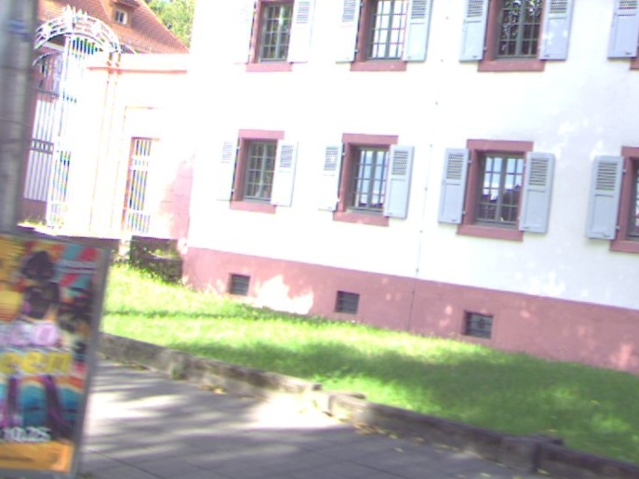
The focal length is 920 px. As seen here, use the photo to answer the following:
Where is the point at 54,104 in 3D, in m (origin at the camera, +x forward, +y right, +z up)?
(32.90, -8.79, 4.39)

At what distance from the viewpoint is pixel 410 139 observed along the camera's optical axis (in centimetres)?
1789

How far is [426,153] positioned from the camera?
1765 centimetres

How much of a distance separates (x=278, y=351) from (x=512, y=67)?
8.86m

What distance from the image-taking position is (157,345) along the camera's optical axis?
28.0 ft

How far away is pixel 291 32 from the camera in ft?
67.5

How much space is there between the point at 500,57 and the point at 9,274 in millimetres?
14461

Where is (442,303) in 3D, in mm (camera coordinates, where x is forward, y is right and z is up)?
(17070, 2323, -1164)

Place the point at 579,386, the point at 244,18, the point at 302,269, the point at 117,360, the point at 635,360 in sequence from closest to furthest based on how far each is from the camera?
the point at 117,360
the point at 579,386
the point at 635,360
the point at 302,269
the point at 244,18

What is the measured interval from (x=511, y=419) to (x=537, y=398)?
1.52 meters

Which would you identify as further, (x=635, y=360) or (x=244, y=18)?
(x=244, y=18)

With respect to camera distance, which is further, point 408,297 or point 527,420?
point 408,297

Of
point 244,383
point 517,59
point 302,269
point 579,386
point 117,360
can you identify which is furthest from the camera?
point 302,269

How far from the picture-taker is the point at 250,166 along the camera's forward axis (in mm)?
20994

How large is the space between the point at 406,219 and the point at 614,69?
485cm

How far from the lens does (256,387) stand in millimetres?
7668

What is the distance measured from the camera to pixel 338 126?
753 inches

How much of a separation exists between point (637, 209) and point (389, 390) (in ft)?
29.1

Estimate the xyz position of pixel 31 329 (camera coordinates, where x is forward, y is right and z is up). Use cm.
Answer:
(366, -107, -33)

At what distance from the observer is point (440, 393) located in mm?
8324

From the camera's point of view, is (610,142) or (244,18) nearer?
(610,142)

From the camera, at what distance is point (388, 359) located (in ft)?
34.1

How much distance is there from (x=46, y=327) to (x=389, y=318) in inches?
566
